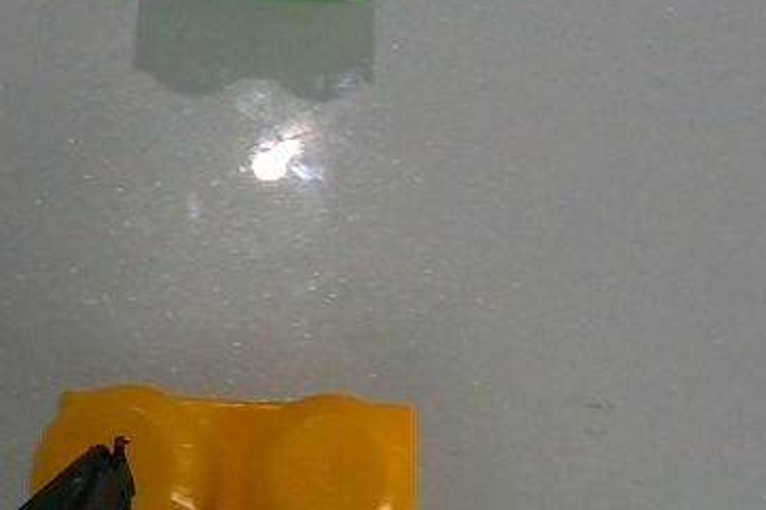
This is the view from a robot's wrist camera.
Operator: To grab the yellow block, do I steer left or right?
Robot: left
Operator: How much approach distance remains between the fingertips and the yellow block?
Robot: 2.0 centimeters
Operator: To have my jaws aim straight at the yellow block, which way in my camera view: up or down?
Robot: down
